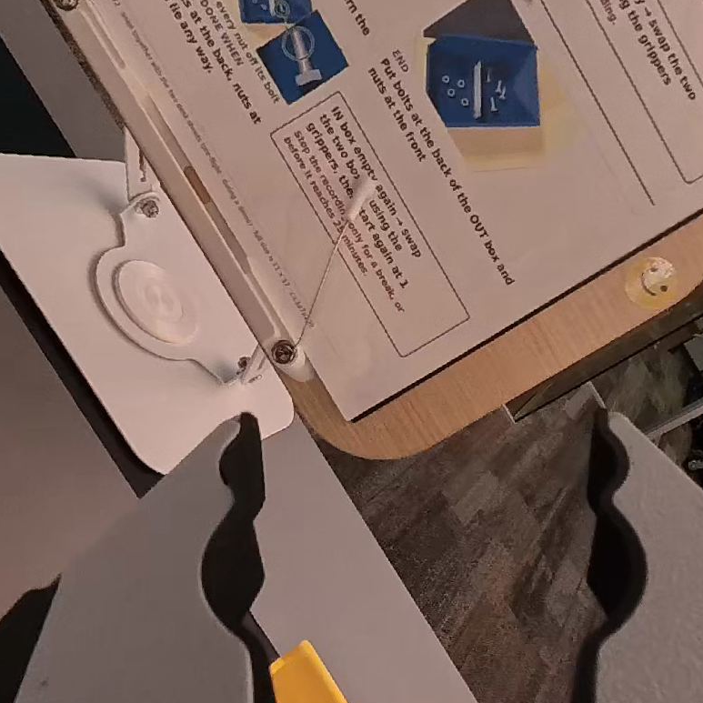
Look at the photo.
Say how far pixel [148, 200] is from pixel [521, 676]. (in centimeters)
182.2cm
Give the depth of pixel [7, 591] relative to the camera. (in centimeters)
35.1cm
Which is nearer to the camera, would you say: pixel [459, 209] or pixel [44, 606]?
Pixel [44, 606]
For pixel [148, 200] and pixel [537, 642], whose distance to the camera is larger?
Pixel [537, 642]
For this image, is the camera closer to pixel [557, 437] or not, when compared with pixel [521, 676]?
No
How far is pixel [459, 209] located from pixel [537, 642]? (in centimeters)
203.4cm
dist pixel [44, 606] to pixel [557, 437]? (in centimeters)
325.2cm
